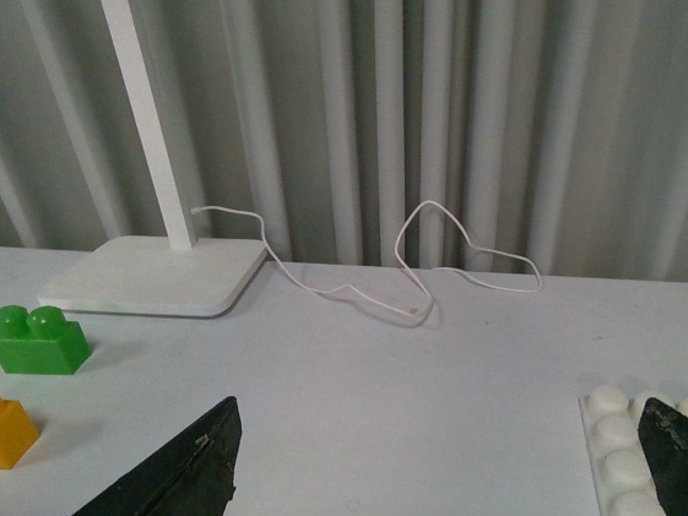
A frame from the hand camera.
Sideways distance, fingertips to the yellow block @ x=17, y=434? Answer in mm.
From here, 275 mm left.
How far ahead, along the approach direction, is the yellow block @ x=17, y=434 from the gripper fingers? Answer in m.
0.174 m along the approach axis.
